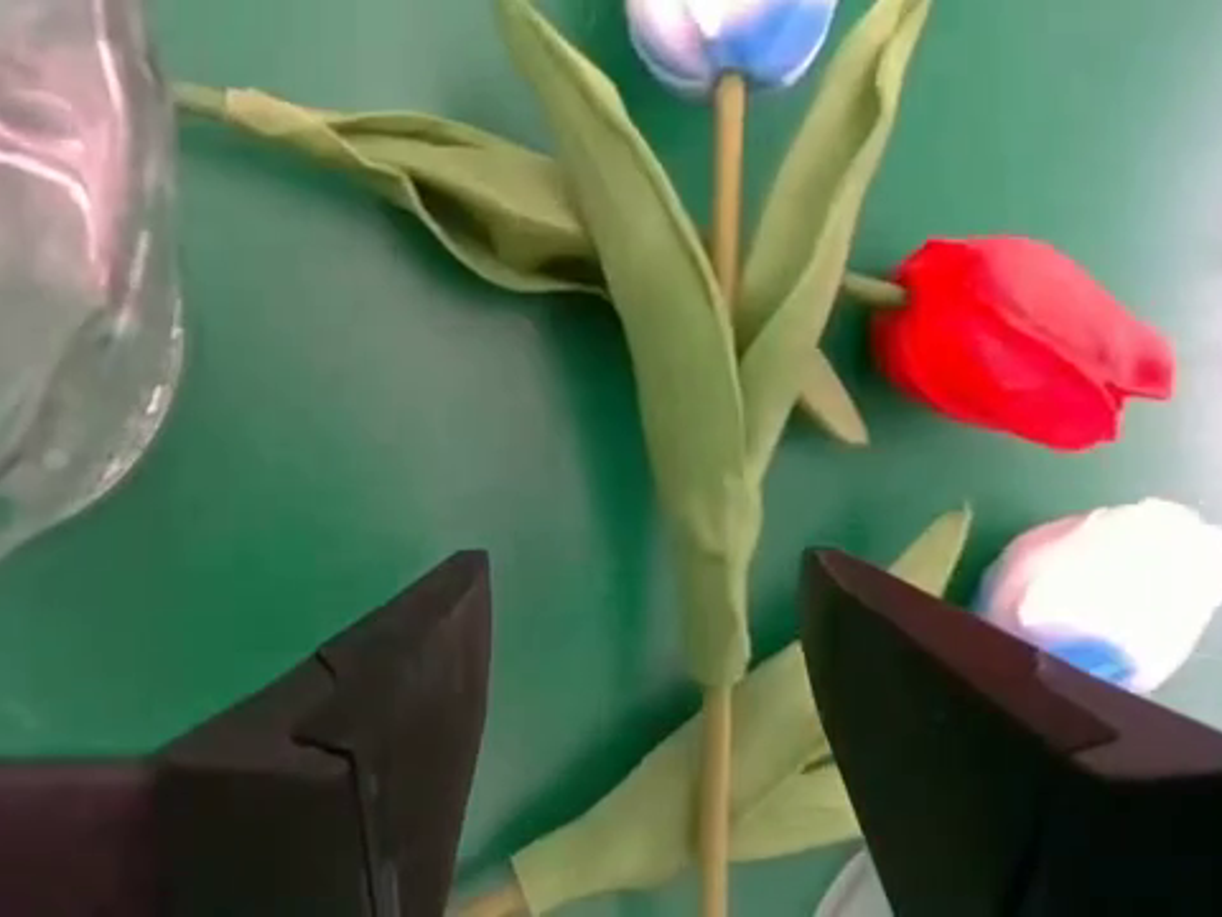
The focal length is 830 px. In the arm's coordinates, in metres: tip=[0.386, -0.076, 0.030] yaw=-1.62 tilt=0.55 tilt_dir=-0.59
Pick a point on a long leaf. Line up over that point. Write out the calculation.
Long leaf: pixel (619, 852)
Going straight down, the gripper lands at: (549, 579)
Error right in the image ≈ 0.011 m
Error up in the image ≈ -0.046 m
Image right, in the arm's axes = (cos(yaw), sin(yaw)) = (cos(-1.62), sin(-1.62)) = (-0.049, -0.999)
Image up, in the arm's axes = (-sin(yaw), cos(yaw)) = (0.999, -0.049)
Move = error right × image right + error up × image up = 0.011 × (-0.049, -0.999) + (-0.046) × (0.999, -0.049) = (-0.046, -0.009) m
Goal = tip + move = (0.386, -0.076) + (-0.046, -0.009) = (0.340, -0.085) m
Length of the move = √((-0.046)² + (-0.009)²) = 0.047 m
Lined up to begin with (within 0.02 m)? 0.047 ≥ 0.02, so no
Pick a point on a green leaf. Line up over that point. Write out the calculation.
Green leaf: pixel (828, 169)
Going straight down, the gripper lands at: (549, 579)
Error right in the image ≈ 0.038 m
Error up in the image ≈ 0.068 m
Image right, in the arm's axes = (cos(yaw), sin(yaw)) = (cos(-1.62), sin(-1.62)) = (-0.049, -0.999)
Image up, in the arm's axes = (-sin(yaw), cos(yaw)) = (0.999, -0.049)
Move = error right × image right + error up × image up = 0.038 × (-0.049, -0.999) + 0.068 × (0.999, -0.049) = (0.066, -0.041) m
Goal = tip + move = (0.386, -0.076) + (0.066, -0.041) = (0.452, -0.117) m
Length of the move = √(0.066² + (-0.041)²) = 0.078 m
Lined up to begin with (within 0.02 m)? 0.078 ≥ 0.02, so no
